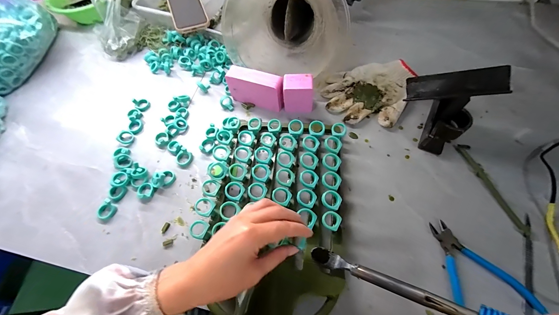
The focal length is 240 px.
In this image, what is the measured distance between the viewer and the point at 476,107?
1.556 ft

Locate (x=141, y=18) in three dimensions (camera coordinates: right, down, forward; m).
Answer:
(-0.350, -0.353, 0.613)

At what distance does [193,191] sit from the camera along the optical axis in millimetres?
425

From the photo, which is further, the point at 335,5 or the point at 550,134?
the point at 550,134

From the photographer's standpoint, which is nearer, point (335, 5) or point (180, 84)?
point (335, 5)

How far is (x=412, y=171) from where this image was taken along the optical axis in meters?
0.414

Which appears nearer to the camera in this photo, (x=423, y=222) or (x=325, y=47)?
(x=423, y=222)

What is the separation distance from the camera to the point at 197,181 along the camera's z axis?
43.3 centimetres

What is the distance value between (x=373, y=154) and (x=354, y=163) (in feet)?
0.132

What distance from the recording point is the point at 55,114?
52.5 cm

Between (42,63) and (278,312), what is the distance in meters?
0.803

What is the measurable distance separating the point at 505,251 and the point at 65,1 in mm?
1138

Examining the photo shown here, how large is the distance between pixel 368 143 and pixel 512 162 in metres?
0.242

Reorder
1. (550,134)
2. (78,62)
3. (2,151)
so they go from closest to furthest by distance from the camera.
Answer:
(550,134) → (2,151) → (78,62)

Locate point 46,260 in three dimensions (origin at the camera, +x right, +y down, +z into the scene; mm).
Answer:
(-368, 163, 381)

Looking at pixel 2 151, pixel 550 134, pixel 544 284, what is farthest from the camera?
pixel 2 151

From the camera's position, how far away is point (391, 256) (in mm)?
351

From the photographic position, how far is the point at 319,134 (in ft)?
1.402

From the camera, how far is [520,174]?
40.3cm

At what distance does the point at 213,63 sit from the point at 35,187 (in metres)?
0.423

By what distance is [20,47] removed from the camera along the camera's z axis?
53.6 centimetres

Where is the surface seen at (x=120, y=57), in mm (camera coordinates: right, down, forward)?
(-390, -247, 592)

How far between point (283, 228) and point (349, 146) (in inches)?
9.50
